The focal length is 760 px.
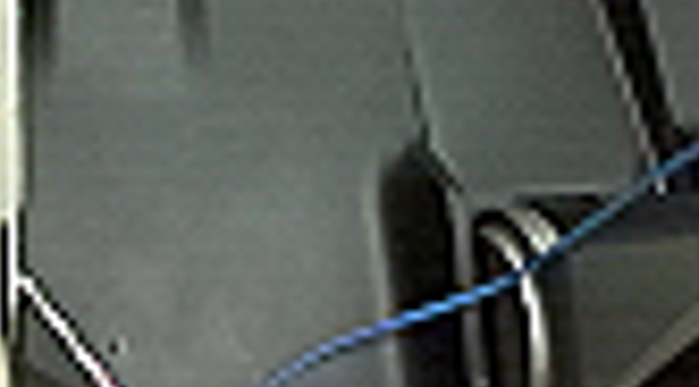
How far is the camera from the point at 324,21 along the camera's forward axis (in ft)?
1.57

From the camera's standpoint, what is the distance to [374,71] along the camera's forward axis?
0.47 m

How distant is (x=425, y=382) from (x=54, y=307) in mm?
197

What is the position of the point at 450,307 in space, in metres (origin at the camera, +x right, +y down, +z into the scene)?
(0.054, 0.060, 0.409)

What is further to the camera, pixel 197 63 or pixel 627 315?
pixel 197 63

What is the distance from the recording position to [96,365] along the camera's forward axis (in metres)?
0.41

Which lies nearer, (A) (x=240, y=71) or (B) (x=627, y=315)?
(B) (x=627, y=315)

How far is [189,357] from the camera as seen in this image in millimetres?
416

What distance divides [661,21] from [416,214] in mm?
268

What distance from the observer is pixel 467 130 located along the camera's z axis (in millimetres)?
518

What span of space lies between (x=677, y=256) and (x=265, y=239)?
0.732 feet

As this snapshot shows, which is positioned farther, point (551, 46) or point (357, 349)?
point (551, 46)

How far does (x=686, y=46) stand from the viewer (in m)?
0.55

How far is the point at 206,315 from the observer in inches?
16.66

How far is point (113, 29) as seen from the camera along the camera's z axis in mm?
455

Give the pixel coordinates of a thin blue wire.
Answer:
(610, 214)

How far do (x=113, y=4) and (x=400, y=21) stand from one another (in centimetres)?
17.3

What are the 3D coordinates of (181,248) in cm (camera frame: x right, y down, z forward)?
(-9.0, 2.9, 43.2)
